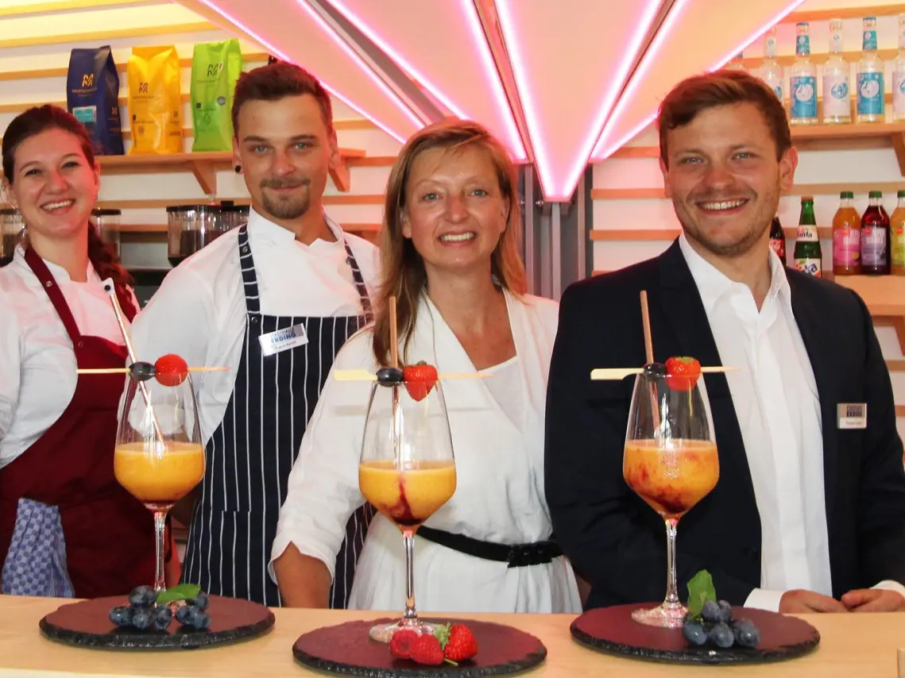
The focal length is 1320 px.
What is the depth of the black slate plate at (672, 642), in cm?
162.3
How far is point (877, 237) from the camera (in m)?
4.184
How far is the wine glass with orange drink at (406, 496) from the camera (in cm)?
168.7
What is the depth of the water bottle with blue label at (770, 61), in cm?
432.4
